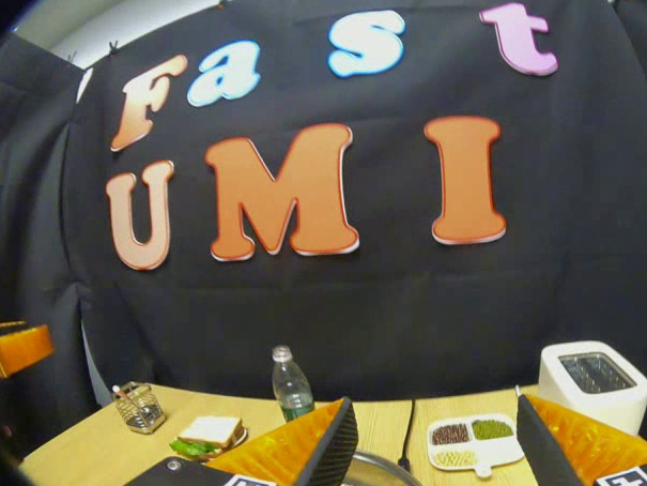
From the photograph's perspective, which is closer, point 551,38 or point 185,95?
point 551,38

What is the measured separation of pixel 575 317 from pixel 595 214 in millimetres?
232

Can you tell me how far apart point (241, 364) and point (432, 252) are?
47.8 centimetres

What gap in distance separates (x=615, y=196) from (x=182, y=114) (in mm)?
950

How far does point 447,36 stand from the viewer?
0.575 meters

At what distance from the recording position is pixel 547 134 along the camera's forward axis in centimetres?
53.8

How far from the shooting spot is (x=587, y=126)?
513 millimetres

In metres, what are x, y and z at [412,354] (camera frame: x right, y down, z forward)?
(0.158, 0.233, 0.606)

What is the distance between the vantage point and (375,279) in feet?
2.036

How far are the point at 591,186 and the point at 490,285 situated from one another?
30.0cm

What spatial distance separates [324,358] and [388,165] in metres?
0.426

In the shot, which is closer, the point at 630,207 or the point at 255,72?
the point at 630,207

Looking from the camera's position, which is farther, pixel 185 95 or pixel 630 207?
pixel 185 95

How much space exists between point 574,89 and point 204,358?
102.2cm

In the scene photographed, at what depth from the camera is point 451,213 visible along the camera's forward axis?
585 mm

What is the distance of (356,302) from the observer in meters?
0.631

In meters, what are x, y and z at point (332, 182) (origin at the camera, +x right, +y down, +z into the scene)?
(0.012, -0.125, 0.637)

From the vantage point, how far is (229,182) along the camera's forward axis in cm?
69.3

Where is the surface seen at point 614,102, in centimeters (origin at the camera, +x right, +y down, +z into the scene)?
(55.9, -36.4, 49.2)

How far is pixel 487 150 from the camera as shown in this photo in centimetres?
56.7

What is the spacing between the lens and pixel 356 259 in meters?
0.629
